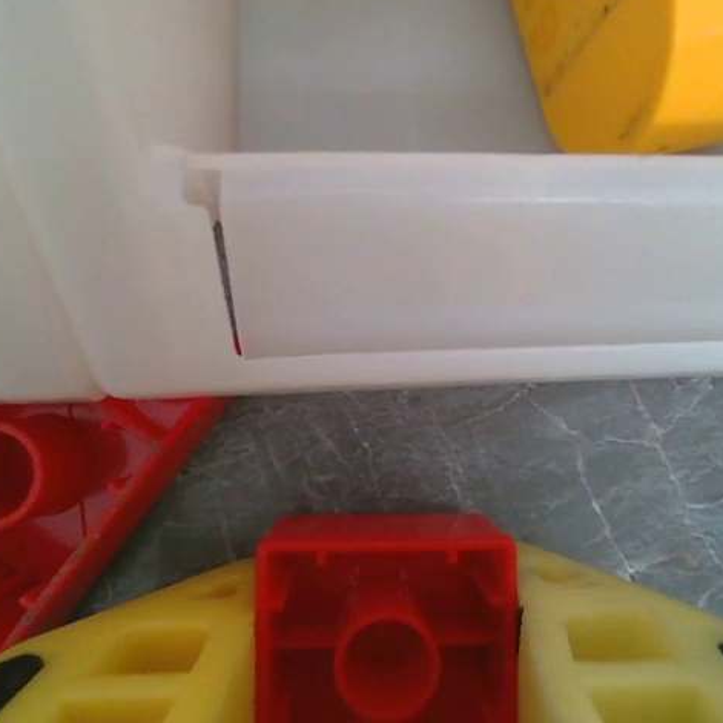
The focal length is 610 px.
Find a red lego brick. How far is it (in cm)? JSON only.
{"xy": [386, 600], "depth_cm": 7.2}
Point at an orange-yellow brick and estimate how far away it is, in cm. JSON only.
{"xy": [673, 63], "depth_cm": 6.8}
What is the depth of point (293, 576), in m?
0.075
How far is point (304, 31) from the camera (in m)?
0.098
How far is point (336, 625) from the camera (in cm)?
7.5
